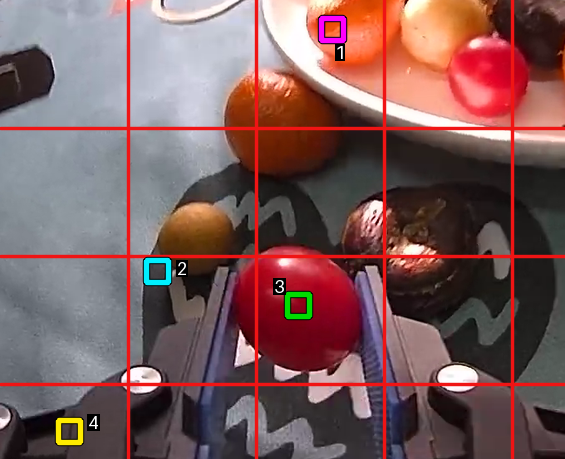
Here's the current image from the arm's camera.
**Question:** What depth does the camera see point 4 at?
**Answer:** Its depth is about 3.0 inches.

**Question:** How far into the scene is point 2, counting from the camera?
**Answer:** About 7.7 inches from the camera.

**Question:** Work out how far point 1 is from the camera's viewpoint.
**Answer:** Maybe 7.5 inches.

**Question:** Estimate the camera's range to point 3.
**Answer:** Estimated at 4.4 inches.

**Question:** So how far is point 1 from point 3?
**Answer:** roughly 4.9 inches

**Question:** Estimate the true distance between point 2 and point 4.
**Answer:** Somewhere around 4.8 inches.

